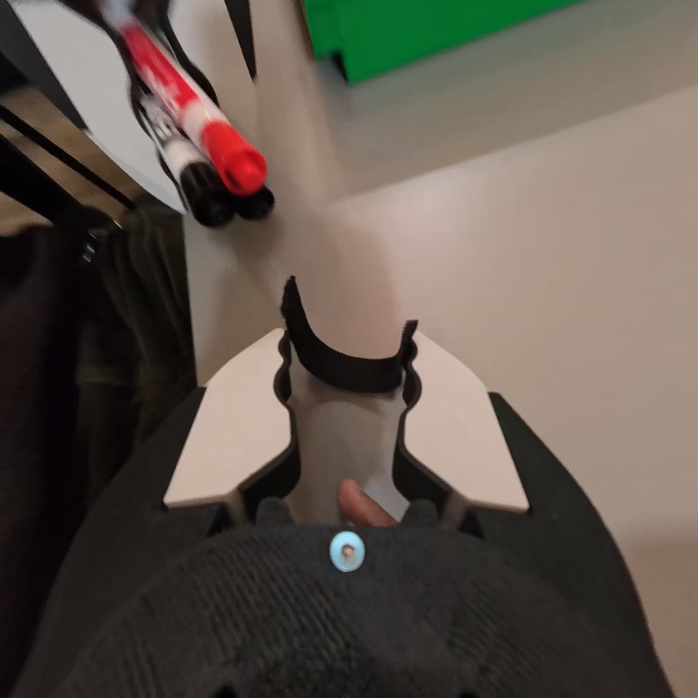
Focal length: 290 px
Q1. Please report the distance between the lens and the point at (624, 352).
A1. I'd say 0.153 metres.

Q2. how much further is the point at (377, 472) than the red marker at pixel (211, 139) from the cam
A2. Close to 0.050 metres.

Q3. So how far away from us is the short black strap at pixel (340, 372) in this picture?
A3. That's 0.167 metres.

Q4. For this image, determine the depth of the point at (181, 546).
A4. Looks like 0.054 metres.

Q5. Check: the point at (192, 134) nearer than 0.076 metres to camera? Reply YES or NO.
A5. NO.

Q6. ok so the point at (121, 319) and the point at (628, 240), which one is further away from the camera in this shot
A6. Probably the point at (121, 319).

